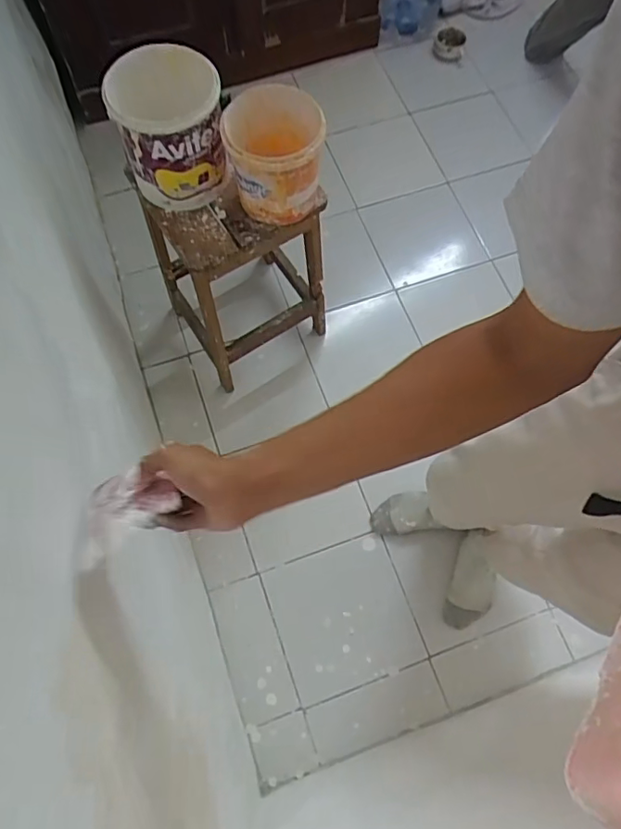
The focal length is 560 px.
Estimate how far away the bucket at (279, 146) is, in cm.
93.8
